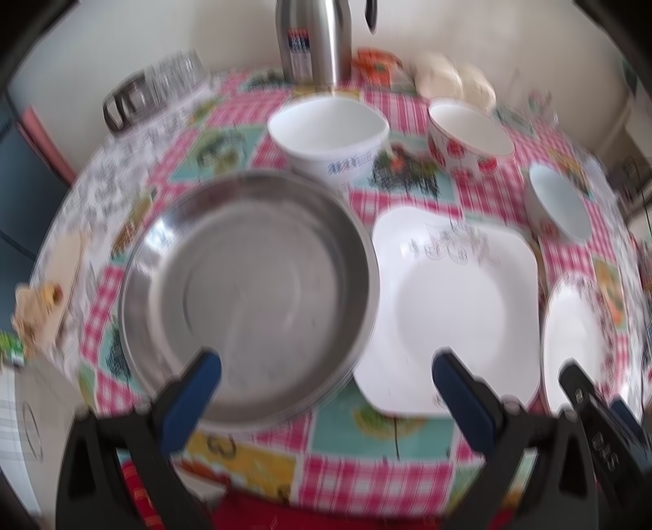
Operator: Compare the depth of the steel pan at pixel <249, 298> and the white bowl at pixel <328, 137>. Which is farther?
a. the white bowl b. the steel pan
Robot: a. the white bowl
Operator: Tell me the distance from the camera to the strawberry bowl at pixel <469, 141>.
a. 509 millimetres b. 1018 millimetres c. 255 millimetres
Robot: c. 255 millimetres
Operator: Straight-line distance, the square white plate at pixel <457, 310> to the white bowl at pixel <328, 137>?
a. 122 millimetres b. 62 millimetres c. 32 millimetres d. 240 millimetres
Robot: d. 240 millimetres
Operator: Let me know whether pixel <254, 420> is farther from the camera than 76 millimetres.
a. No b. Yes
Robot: b. Yes
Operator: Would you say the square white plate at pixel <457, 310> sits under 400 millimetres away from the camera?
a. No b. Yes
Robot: b. Yes
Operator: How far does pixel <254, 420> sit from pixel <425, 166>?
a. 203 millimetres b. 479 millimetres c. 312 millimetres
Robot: c. 312 millimetres
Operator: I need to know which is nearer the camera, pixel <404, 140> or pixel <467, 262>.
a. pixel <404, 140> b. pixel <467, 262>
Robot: b. pixel <467, 262>
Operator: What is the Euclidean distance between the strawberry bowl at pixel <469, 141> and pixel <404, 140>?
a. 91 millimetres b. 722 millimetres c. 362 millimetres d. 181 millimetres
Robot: a. 91 millimetres
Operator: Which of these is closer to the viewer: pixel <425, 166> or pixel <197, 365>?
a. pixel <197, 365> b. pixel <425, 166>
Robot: a. pixel <197, 365>
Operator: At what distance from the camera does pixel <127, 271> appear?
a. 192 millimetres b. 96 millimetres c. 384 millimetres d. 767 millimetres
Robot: a. 192 millimetres
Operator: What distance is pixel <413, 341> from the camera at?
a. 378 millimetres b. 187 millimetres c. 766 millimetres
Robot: b. 187 millimetres
